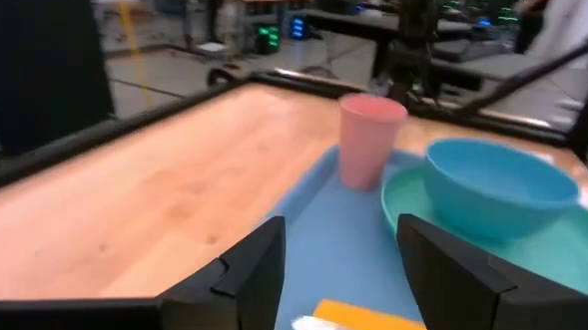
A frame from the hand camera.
**Lateral offset, tool tip to the cup located at x=369, y=141?**
Looks like 63 millimeters to the right.

**What is the projected distance from the fingertips to the cup located at x=369, y=141 along the approach direction?**
286 millimeters more.

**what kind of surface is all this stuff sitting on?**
a light wooden table

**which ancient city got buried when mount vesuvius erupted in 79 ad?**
pompeii

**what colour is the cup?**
pink

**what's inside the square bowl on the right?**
the bowl on the right is actually round, and i can't see what's inside it from here.

